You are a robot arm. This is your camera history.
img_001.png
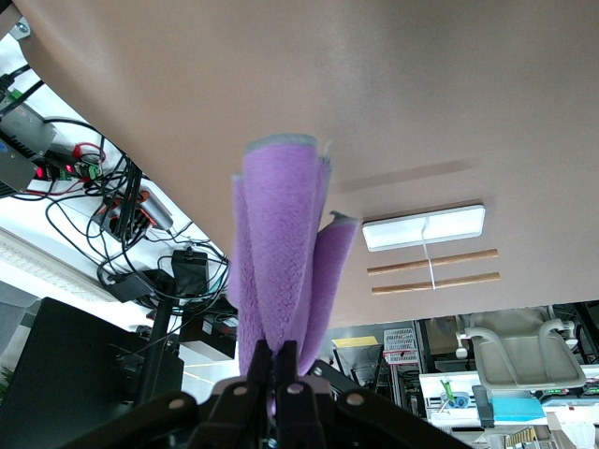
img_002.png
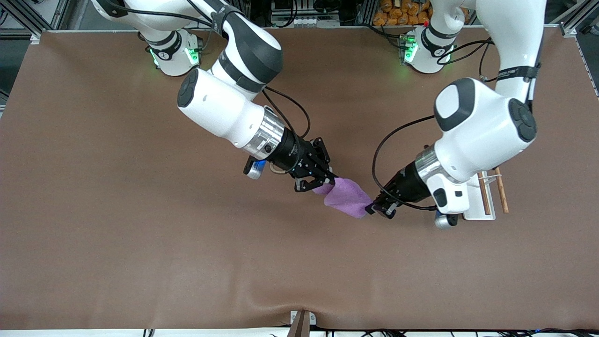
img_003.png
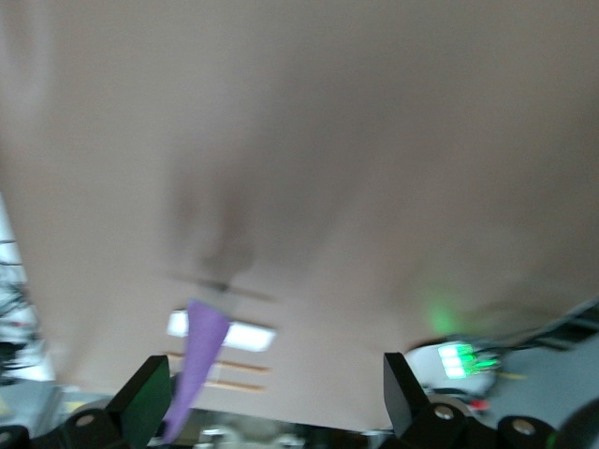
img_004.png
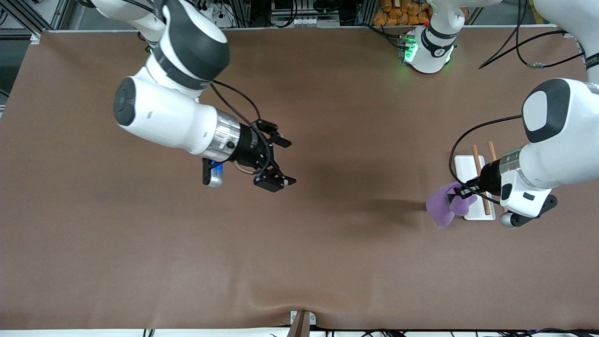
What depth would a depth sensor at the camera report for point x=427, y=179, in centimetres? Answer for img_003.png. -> 56.3 centimeters
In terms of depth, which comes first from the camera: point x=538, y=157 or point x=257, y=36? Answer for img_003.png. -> point x=257, y=36
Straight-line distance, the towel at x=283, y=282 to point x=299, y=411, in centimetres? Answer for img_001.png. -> 6.3 centimeters
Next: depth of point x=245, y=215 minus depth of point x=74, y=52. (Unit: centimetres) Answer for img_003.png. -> 16.9 centimeters
